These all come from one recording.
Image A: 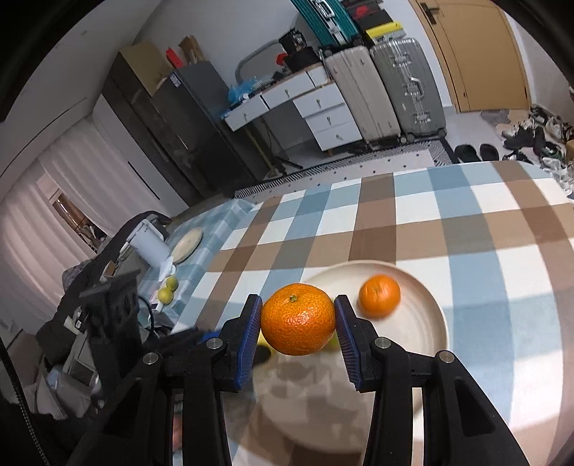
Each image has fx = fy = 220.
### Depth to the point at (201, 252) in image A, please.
773 millimeters.

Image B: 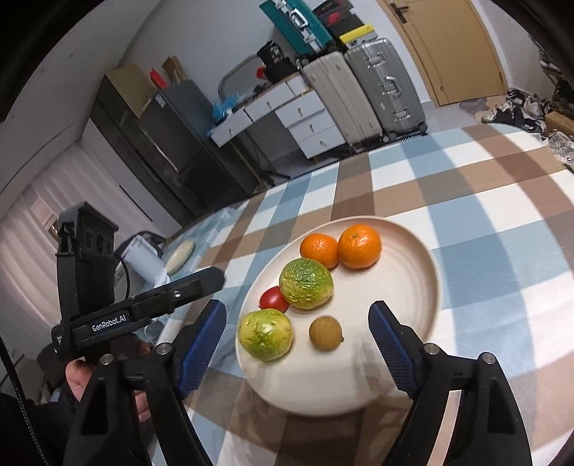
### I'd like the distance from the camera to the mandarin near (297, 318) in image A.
102 millimeters.

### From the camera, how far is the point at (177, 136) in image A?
1831 millimeters.

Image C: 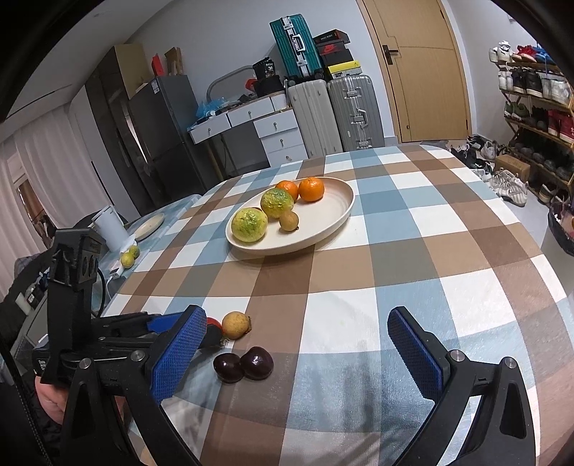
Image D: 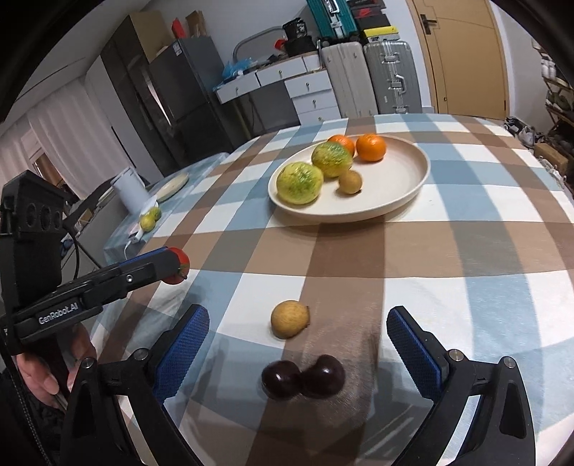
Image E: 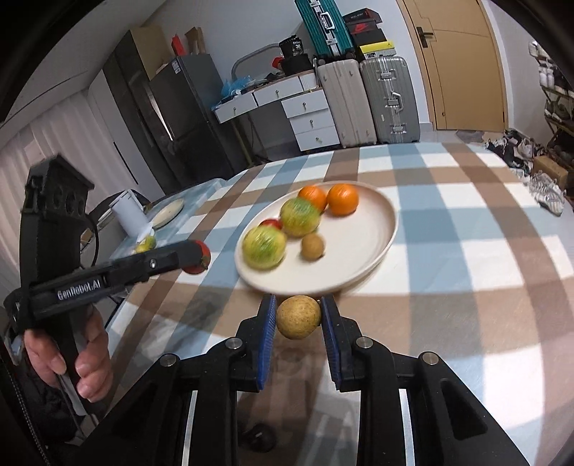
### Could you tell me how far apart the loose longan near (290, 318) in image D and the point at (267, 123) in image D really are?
2439 millimeters.

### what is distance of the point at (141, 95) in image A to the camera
1466 millimeters.

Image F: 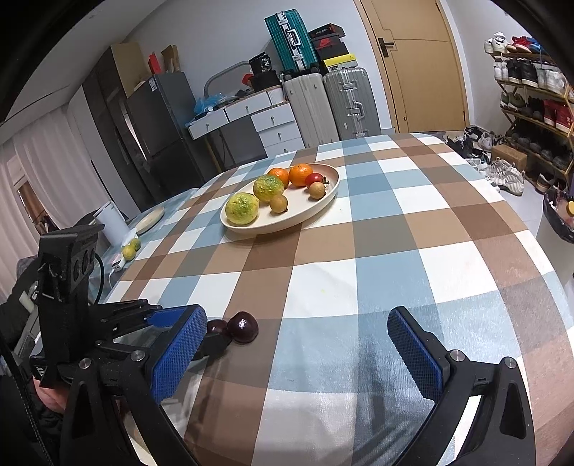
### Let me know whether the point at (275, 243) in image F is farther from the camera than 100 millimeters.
Yep.

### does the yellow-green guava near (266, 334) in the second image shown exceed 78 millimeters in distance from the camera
Yep.

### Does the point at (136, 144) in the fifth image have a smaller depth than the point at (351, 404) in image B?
Nope.

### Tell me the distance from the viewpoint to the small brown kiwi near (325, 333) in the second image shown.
163 millimeters.

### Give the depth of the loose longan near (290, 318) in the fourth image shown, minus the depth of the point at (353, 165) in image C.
-323 millimeters.

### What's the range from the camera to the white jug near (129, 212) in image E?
855 millimeters.

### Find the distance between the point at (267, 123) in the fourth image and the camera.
2109 millimeters.

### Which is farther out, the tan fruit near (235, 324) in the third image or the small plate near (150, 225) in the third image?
The small plate.

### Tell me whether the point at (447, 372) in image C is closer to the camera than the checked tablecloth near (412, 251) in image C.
Yep.

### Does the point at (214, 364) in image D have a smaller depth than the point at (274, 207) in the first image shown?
Yep.

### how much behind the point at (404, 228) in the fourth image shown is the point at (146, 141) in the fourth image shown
1884 millimeters.

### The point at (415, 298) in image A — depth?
192 millimeters.

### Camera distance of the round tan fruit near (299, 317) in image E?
109 millimeters.

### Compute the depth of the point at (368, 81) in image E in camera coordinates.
1179 millimeters.

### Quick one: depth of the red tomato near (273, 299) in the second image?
221 millimeters.

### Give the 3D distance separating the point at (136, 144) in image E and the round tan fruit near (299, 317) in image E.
3177 millimeters.

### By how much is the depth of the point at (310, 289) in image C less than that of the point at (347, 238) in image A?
99 millimeters.

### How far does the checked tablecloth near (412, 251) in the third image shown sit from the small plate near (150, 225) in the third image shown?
996 millimeters.

